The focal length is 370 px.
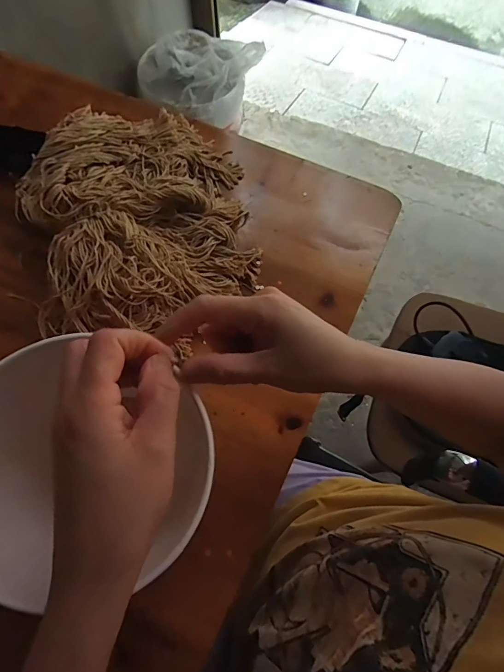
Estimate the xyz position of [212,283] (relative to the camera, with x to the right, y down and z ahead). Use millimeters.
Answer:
(-43, -57, 400)

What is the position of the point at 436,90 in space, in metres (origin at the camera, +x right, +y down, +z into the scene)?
(0.957, -1.275, 1.905)

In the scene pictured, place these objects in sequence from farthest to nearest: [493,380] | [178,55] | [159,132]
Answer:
[178,55] > [159,132] > [493,380]

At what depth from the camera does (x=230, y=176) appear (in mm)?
483

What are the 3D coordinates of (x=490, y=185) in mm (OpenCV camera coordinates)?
(876, -555, 1350)

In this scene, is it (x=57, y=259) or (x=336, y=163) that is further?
(x=336, y=163)

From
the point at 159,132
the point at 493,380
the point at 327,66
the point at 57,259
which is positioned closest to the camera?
the point at 493,380

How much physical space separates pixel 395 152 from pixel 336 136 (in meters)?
0.235

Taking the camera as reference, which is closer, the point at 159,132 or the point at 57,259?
the point at 57,259

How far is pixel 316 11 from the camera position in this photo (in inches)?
83.12

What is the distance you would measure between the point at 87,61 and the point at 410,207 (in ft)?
3.467

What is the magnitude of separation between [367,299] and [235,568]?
1004 mm

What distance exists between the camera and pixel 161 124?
1.534 feet

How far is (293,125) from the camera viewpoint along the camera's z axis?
150.5 cm

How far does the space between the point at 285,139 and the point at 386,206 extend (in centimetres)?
115.8

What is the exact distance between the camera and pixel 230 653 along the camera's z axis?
433 mm

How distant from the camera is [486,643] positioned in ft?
0.629

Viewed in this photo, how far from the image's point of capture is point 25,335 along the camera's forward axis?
0.402 m

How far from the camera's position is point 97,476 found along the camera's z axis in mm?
168

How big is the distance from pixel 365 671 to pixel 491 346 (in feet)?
2.031

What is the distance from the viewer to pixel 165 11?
3.710 ft

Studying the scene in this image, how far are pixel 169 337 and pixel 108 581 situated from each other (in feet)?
0.420

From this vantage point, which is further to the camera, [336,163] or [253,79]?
[253,79]
